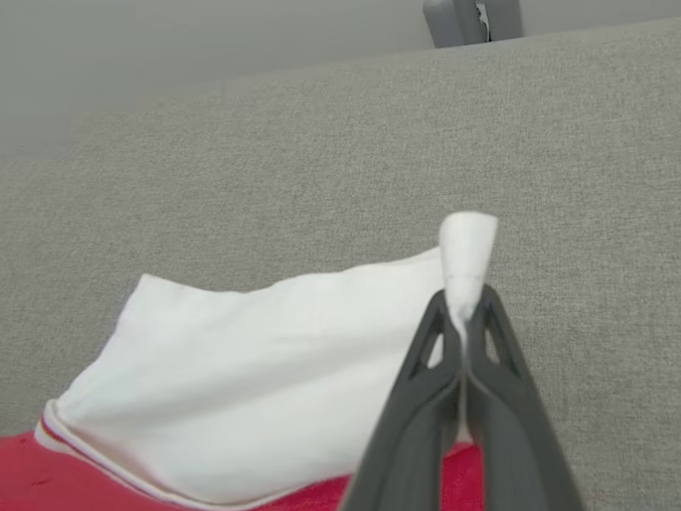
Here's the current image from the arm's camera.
Operator: From this vantage point, how far off is point (360, 101) in inches? Roughly is fine. Digits only.
Robot: 13
Operator: What depth would a depth sensor at the camera report for point (363, 213) in inches? Roughly is fine. Digits only.
Robot: 11
Operator: What's the z-distance of point (282, 240) from the camera in inches? Roughly is fine. Digits only.
Robot: 11
Operator: distance from camera to point (322, 240) in inches? Roughly is fine. Digits only.
Robot: 11
